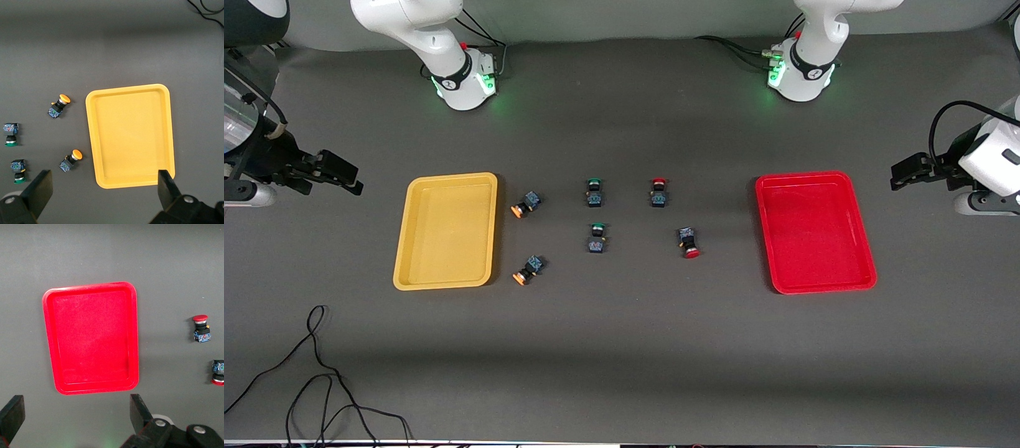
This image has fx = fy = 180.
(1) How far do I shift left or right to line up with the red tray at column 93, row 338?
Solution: right 2.2 cm
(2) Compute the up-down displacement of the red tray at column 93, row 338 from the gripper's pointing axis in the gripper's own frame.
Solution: up 2.7 cm
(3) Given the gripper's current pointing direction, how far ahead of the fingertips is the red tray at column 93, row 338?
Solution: 40.2 cm
